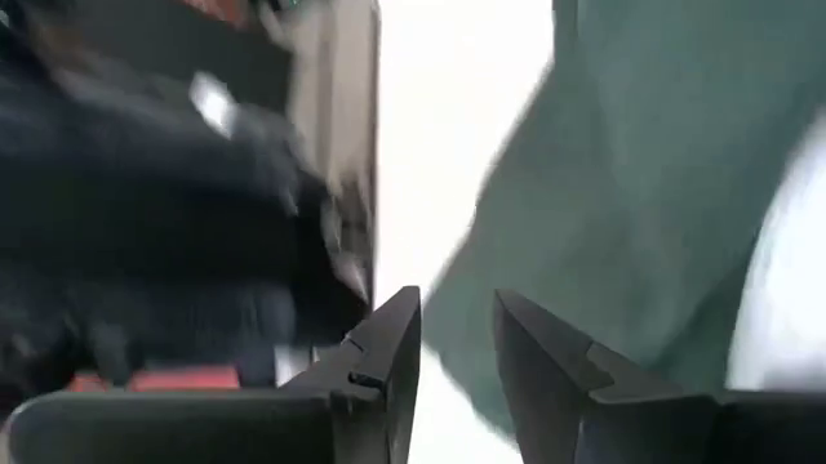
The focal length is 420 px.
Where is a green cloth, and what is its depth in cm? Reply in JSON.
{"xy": [629, 191], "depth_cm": 24.5}
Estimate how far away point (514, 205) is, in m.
0.313
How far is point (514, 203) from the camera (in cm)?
31.3
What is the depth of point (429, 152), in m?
0.407
